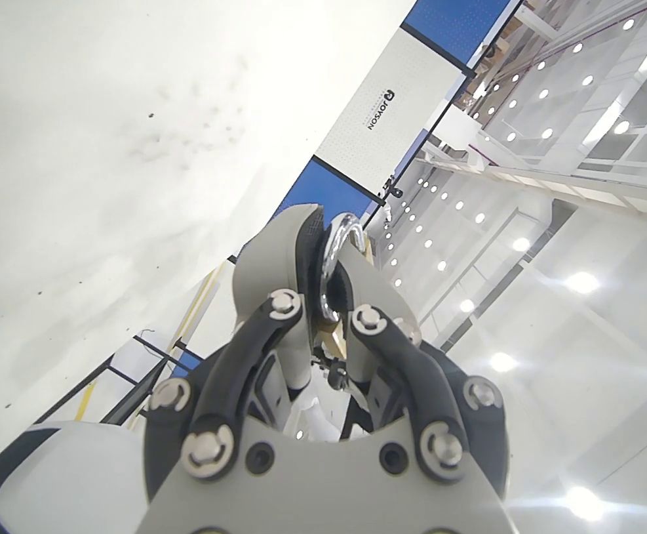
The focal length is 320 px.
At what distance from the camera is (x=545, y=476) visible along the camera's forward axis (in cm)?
685.6

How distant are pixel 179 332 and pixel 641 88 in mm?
11956

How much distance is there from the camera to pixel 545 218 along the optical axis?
882.5cm

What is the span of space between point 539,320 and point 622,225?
303.8 cm

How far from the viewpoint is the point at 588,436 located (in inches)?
248.46

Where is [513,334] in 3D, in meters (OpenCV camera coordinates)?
(5.358, 1.922, 8.704)

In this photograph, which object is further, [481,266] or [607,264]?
[481,266]

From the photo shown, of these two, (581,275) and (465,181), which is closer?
(581,275)

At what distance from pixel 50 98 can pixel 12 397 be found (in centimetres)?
20.2

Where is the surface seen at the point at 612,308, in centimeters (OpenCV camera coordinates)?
(647.4, 94.7, 661.5)

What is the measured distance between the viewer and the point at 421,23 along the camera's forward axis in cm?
254.5

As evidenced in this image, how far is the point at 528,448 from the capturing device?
7.419m

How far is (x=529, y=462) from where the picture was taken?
727.8 centimetres

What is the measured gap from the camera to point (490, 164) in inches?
400.84

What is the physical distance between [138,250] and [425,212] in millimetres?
12817

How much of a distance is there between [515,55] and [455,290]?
9.228 metres

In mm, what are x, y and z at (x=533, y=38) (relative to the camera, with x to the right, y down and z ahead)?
(7828, -8486, 10367)

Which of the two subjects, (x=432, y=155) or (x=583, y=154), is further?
(x=432, y=155)

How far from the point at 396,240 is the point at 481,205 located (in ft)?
11.654

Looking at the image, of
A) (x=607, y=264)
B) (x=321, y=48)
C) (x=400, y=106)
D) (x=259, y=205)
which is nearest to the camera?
(x=321, y=48)

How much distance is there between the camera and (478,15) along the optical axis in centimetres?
242.6

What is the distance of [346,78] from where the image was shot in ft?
1.446

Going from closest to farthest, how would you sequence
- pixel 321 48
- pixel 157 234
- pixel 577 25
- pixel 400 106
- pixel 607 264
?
pixel 157 234
pixel 321 48
pixel 400 106
pixel 607 264
pixel 577 25
